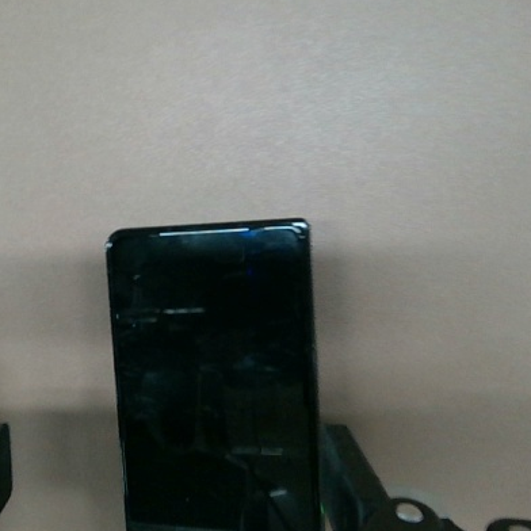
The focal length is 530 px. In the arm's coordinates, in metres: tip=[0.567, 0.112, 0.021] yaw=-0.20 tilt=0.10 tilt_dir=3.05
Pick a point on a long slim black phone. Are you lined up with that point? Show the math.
Long slim black phone: at (213, 381)
Spot straight below the gripper: (173, 415)
Error right in the picture: about 0.014 m
Error up in the picture: about 0.012 m
Picture right, in the arm's axes = (cos(yaw), sin(yaw)) = (cos(-0.20), sin(-0.20)) = (0.980, -0.199)
Picture up, in the arm's axes = (-sin(yaw), cos(yaw)) = (0.199, 0.980)
Move = error right * picture right + error up * picture up = 0.014 * (0.980, -0.199) + 0.012 * (0.199, 0.980) = (0.016, 0.009) m
Goal = tip + move = (0.567, 0.112) + (0.016, 0.009) = (0.583, 0.121) m
Length of the move = sqrt(0.016^2 + 0.009^2) = 0.018 m
Lined up (within 0.02 m)? 0.018 < 0.02, so yes
